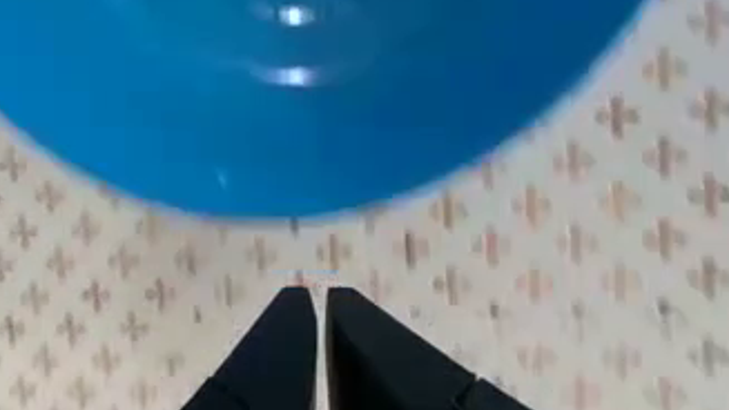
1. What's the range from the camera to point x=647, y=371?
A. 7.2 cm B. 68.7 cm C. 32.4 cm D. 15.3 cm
D.
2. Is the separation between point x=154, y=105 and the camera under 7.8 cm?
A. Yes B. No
B.
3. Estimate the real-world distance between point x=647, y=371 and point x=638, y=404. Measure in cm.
0.7 cm
